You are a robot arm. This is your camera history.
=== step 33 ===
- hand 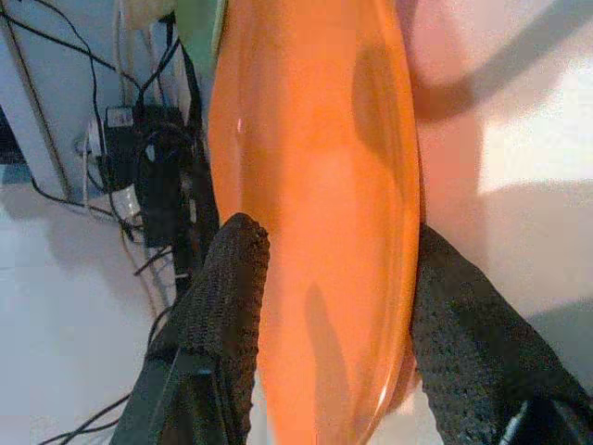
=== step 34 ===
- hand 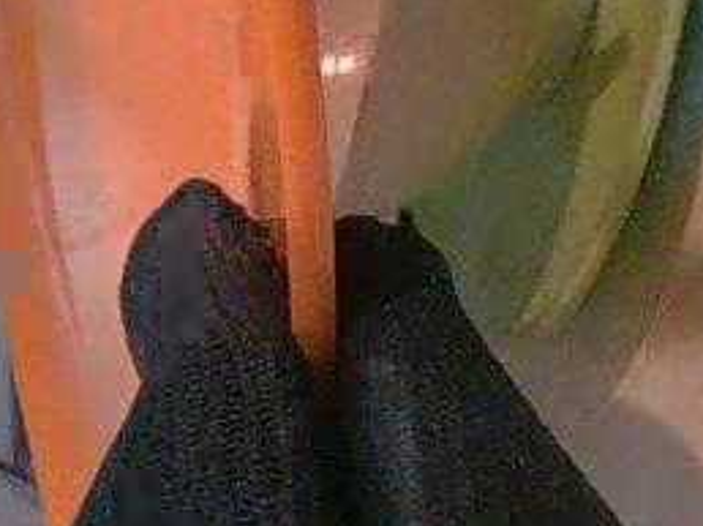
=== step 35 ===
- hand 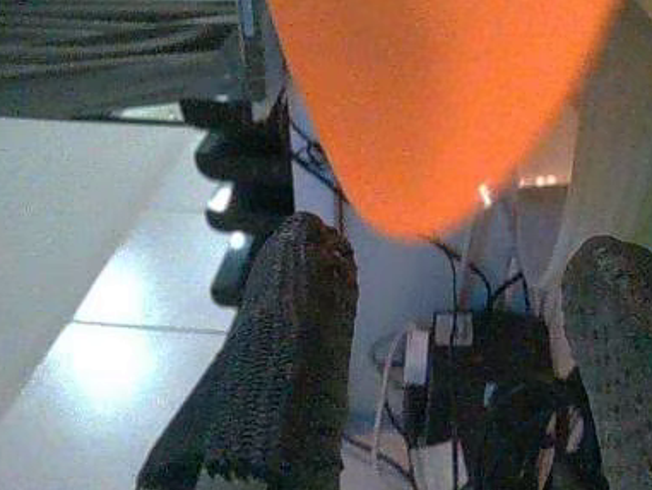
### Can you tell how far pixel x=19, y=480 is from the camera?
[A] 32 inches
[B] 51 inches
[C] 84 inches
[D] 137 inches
A

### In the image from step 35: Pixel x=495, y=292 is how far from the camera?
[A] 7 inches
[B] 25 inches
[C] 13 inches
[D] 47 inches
B

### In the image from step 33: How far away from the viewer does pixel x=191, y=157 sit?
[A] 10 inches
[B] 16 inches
B

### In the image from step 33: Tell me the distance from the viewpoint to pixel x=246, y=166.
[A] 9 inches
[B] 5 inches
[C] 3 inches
A

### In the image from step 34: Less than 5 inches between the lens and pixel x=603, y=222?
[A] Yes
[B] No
B

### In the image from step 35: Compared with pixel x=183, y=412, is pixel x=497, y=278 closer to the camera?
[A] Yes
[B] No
B

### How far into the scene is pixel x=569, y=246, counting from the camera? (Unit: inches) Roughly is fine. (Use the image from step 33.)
3 inches

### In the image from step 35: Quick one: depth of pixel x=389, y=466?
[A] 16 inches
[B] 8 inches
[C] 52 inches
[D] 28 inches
D

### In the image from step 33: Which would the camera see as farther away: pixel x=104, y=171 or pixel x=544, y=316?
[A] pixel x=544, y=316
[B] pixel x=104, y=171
B

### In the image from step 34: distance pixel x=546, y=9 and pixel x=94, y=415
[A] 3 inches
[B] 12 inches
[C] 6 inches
C

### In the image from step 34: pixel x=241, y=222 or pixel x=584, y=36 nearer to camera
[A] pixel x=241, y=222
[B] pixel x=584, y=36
A

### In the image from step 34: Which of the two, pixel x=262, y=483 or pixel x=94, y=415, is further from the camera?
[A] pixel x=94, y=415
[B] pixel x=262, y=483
A

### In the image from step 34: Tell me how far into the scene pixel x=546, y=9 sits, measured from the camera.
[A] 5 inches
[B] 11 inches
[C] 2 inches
B

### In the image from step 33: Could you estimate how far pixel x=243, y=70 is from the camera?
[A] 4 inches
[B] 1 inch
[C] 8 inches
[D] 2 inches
C

